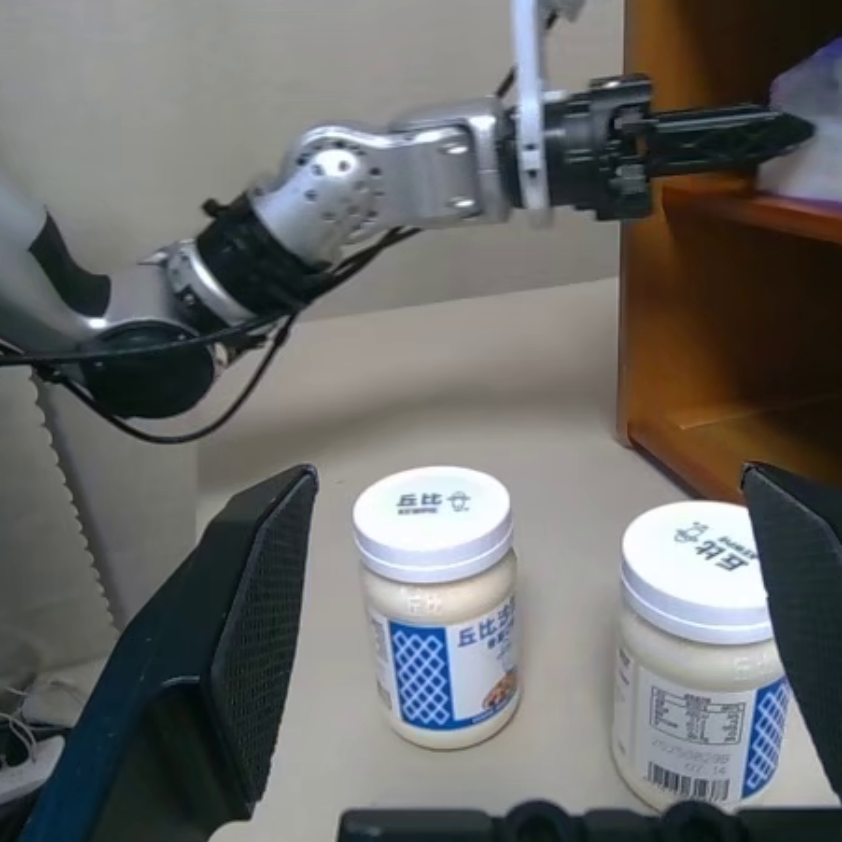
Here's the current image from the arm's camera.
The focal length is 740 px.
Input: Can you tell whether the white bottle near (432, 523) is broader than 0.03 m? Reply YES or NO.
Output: YES
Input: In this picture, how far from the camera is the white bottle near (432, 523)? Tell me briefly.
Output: In camera coordinates, the white bottle near (432, 523) has a depth of 0.239 m.
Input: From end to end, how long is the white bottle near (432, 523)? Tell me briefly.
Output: Lengthwise, the white bottle near (432, 523) comes in at around 0.099 m.
